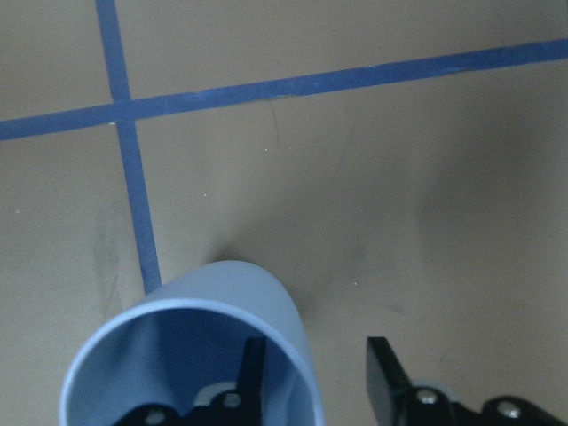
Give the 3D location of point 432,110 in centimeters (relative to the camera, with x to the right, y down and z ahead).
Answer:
(7.5, -5.2, 21.0)

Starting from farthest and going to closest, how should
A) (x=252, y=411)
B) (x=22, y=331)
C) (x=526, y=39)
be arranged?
(x=22, y=331) > (x=526, y=39) > (x=252, y=411)

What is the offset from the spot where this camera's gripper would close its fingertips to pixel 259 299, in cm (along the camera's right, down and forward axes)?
(-2.1, -2.8, -1.9)

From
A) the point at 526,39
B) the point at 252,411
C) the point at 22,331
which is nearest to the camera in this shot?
the point at 252,411

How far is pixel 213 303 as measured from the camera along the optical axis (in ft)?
0.383

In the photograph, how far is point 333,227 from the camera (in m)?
0.218

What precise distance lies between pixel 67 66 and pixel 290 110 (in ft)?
0.383

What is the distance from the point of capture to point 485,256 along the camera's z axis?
218 millimetres

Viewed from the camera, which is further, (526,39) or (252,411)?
(526,39)

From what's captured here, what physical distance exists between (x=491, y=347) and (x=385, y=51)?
16.7 centimetres

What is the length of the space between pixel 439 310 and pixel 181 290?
152 mm

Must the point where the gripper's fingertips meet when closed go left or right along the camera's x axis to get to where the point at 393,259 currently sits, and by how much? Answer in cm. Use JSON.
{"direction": "right", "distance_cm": 4.5}

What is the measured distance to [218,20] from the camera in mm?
207

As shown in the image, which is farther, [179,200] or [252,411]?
[179,200]

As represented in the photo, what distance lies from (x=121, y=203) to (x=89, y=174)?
2.3 centimetres

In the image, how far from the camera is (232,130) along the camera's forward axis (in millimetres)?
213

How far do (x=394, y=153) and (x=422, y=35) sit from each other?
0.060 meters

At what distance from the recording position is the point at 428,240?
0.217 meters

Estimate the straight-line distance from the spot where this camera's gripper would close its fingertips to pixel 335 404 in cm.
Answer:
8.6

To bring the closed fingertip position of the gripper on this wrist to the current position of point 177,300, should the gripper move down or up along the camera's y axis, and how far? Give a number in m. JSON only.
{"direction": "up", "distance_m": 0.033}

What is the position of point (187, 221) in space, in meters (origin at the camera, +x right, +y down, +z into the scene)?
(-0.052, 0.004, 0.219)

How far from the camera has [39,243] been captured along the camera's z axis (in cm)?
22.3

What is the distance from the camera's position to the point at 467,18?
0.204 m

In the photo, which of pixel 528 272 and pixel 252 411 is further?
pixel 528 272

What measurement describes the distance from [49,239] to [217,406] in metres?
0.162

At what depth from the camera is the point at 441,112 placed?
21.0 cm

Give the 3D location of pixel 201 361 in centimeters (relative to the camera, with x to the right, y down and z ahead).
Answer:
(-4.3, 7.6, 21.0)
